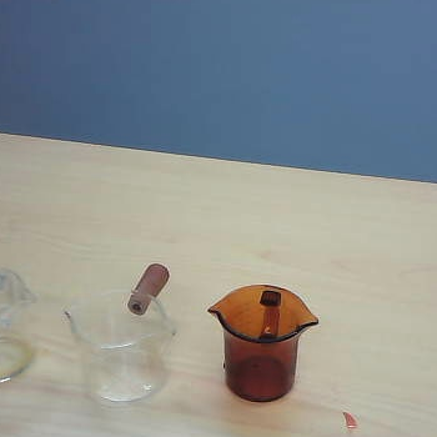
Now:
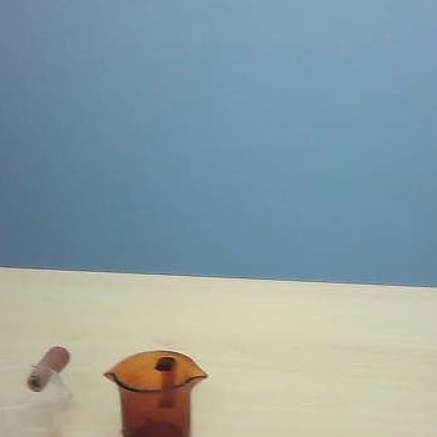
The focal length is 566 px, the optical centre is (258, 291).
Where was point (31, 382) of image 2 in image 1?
[132, 306]
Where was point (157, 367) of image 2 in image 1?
[262, 302]
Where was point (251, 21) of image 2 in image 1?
out of view
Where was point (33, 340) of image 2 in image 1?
[128, 240]
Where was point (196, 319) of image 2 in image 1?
[297, 225]
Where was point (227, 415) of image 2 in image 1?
[333, 351]
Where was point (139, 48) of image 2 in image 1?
out of view
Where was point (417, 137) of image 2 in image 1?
out of view
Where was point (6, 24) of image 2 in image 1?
out of view
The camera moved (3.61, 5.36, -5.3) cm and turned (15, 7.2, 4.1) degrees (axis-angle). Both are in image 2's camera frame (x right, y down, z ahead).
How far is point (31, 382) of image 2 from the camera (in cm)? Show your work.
Match in image 1: (132, 306)
Lens distortion: small
With the camera's turn undone = (132, 306) rotated by (-15, -7.2, -4.1) degrees = (54, 475)
Parallax in y = 475 - 382 = 93 px
Pixels from centre = 475 - 291 = 184 px
Depth = (focal length * move down - pixels from centre * move ahead) / parallax = (566 * 5.36 - 184 * (-5.3)) / 93 = (3033.76 - (-975.2)) / 93 = 4008.96 / 93 = 43.1 cm
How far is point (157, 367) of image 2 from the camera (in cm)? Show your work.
Match in image 1: (262, 302)
Lens distortion: small
With the camera's turn undone = (262, 302) rotated by (-15, -7.2, -4.1) degrees = (195, 458)
Parallax in y = 458 - 367 = 91 px
Pixels from centre = 458 - 291 = 167 px
Depth = (focal length * move down - pixels from centre * move ahead) / parallax = (566 * 5.36 - 167 * (-5.3)) / 91 = (3033.76 - (-885.1)) / 91 = 3918.86 / 91 = 43.1 cm
